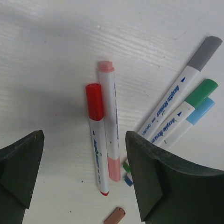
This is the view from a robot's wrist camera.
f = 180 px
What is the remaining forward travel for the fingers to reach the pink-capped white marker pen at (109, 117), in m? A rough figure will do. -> Roughly 0.02 meters
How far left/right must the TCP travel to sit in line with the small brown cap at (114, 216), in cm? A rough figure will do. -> Right 3 centimeters
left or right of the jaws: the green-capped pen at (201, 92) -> Right
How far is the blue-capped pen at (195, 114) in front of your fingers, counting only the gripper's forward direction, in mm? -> Roughly 32 millimeters
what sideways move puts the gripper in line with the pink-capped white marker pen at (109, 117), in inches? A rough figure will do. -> Right 1 inch
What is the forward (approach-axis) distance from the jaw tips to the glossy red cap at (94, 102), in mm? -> Roughly 23 millimeters
